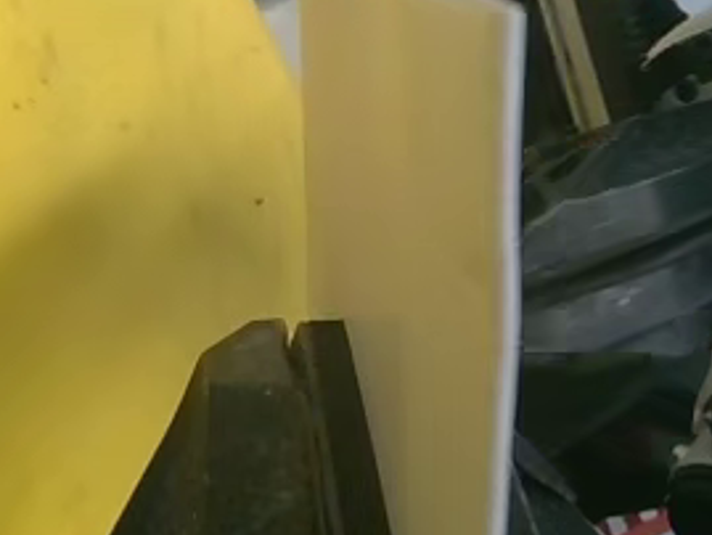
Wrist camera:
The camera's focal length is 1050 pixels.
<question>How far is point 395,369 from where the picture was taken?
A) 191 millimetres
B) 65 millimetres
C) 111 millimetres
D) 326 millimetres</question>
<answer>B) 65 millimetres</answer>
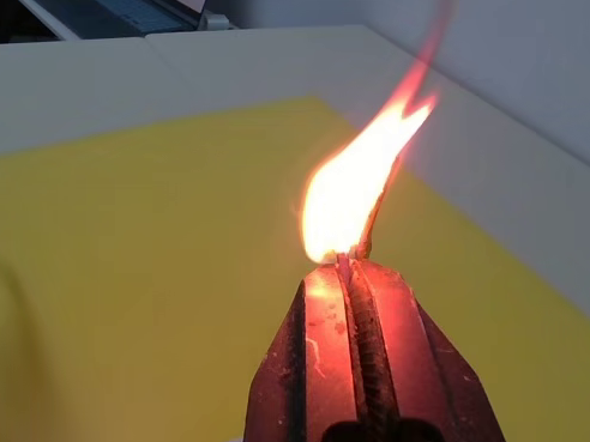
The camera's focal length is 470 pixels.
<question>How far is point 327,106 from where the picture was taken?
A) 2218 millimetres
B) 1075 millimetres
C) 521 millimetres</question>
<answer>C) 521 millimetres</answer>
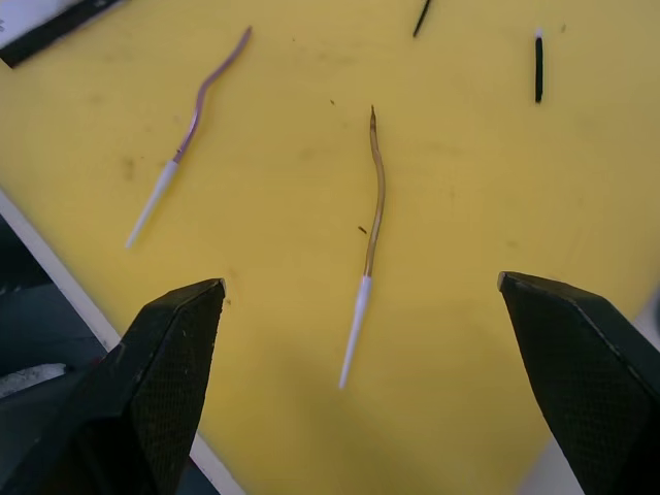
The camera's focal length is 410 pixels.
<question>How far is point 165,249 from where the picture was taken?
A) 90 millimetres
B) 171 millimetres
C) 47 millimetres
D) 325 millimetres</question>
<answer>B) 171 millimetres</answer>
